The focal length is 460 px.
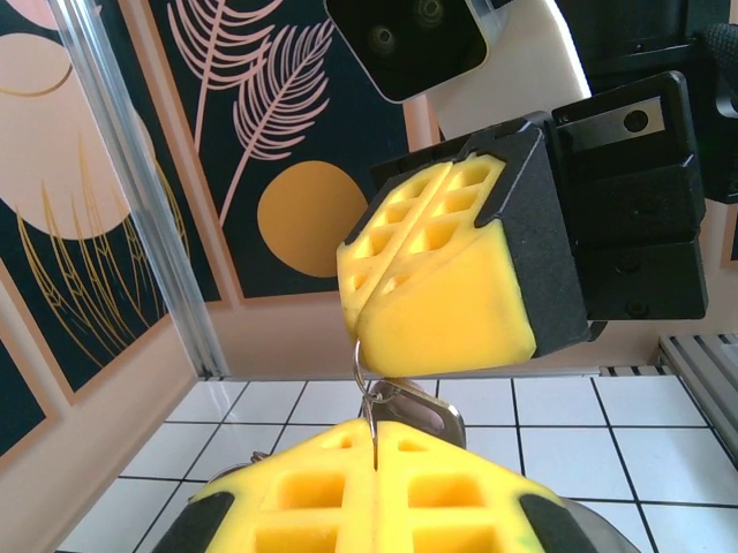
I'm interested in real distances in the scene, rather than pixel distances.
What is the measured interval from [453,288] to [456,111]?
0.091 m

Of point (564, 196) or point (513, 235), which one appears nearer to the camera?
point (513, 235)

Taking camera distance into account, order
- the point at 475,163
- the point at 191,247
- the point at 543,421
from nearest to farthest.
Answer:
1. the point at 475,163
2. the point at 543,421
3. the point at 191,247

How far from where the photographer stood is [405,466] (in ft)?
0.236

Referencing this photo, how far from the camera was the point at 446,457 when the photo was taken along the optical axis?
0.244 feet

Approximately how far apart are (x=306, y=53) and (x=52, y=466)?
0.591 m

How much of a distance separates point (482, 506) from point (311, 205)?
2.074 ft

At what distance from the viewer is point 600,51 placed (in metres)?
0.177

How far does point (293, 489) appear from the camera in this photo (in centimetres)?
7.1

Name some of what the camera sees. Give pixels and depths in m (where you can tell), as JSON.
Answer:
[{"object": "silver screw", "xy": [635, 120], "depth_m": 0.127}, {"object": "keyring", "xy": [359, 365]}, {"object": "key", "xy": [419, 409]}]

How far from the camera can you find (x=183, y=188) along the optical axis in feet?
2.292

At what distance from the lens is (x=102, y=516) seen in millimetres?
528

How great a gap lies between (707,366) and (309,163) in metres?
0.585

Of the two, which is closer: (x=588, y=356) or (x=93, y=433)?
(x=93, y=433)

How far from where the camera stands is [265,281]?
2.442 feet

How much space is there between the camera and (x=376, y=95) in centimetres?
58.7

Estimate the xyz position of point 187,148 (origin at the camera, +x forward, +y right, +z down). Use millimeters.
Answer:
(669, -264, -193)

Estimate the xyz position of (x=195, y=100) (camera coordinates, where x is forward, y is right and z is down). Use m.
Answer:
(0.635, -0.240, -0.250)
